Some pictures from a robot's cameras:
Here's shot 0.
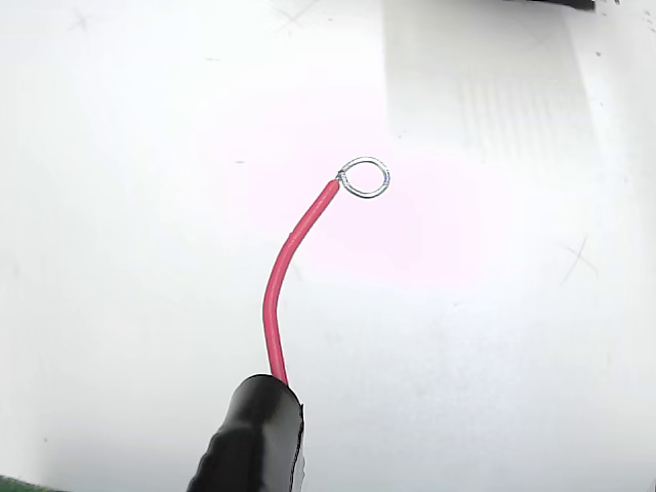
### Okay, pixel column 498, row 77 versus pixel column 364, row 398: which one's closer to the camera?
It looks like pixel column 364, row 398 is nearer.

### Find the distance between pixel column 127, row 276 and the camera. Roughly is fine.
About 0.25m from the camera.

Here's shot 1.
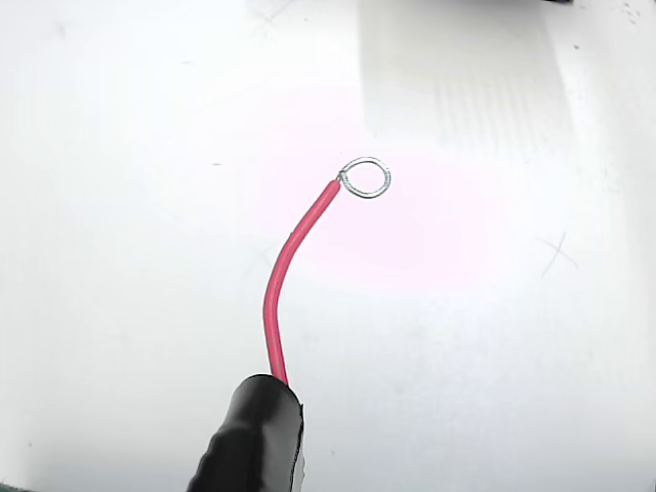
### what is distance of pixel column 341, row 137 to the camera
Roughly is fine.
Depth: 0.28m.

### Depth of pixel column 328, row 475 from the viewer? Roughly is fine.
The depth is 0.22m.

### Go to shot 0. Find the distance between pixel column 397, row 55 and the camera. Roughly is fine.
It's roughly 0.30m from the lens.

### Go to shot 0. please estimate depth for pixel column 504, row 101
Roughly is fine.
Depth: 0.29m.

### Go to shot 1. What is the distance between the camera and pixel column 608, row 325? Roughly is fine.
It's 0.25m away.

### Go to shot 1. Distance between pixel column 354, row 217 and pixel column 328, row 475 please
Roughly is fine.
Roughly 0.10m in a straight line.

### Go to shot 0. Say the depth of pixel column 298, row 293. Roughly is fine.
It's 0.25m away.

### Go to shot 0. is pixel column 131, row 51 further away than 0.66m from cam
no

